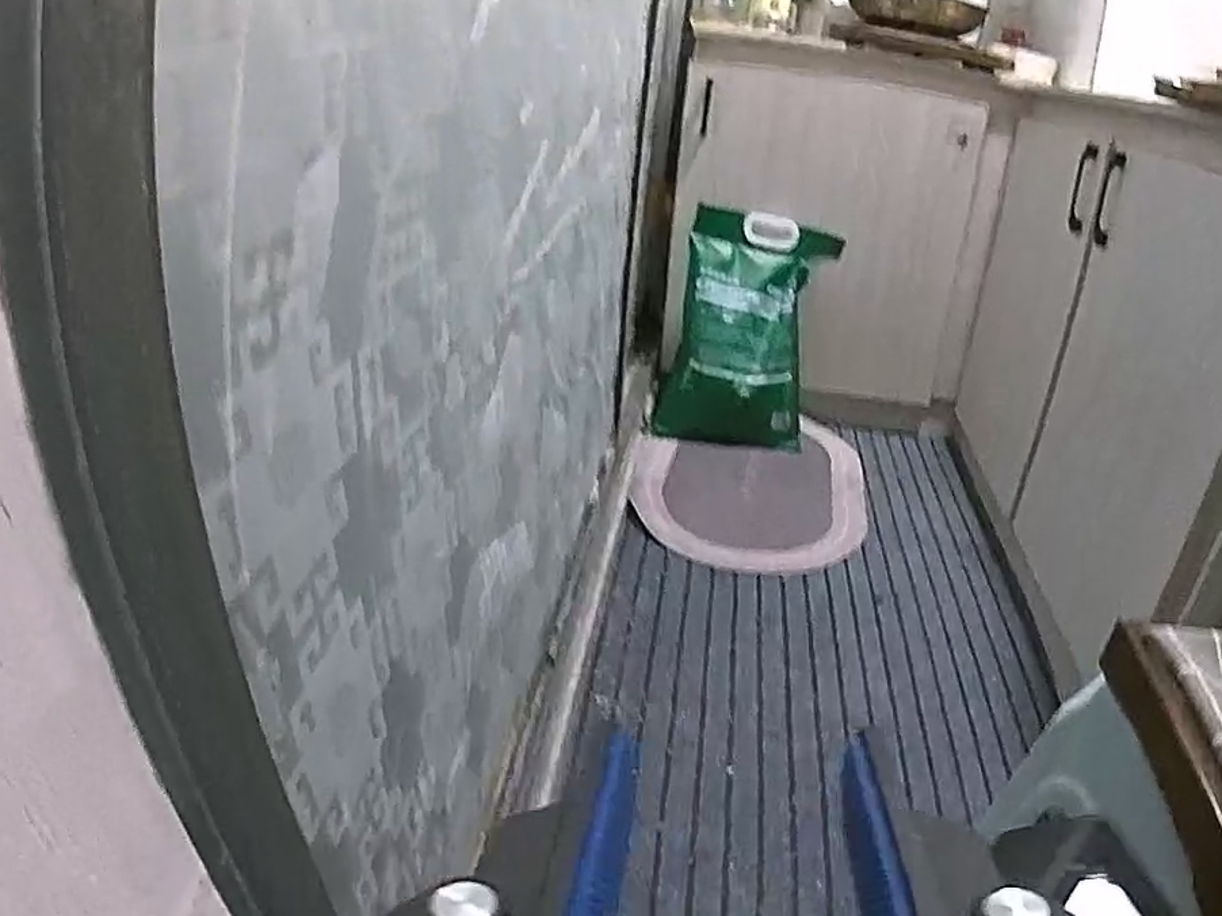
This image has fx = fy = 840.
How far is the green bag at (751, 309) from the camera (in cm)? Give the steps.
Actual size ≈ 43.0 cm
Opposite edges: (723, 445), (771, 214)
Size in the image = √((771 - 723)² + (445 - 214)²) = 236 px
Depth = focal length × actual size / size in the image = 840 × 43.0 / 236 = 153.1 cm
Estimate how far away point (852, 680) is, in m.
1.011
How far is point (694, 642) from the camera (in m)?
1.041
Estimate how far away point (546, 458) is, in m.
0.700
